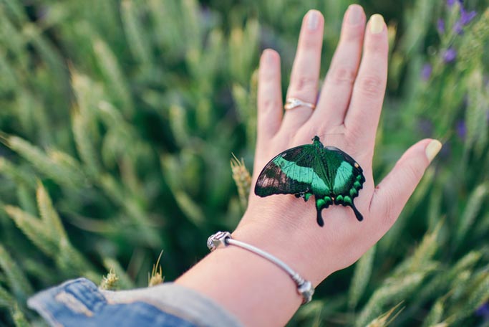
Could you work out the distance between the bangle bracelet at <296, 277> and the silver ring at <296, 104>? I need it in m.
Roughly 0.135 m.
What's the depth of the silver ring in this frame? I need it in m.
Roughly 0.380 m.
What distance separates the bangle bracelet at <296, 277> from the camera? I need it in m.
Roughly 0.290 m.
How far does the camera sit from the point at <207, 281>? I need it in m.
Roughly 0.275 m.
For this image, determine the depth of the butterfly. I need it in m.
Roughly 0.305 m.
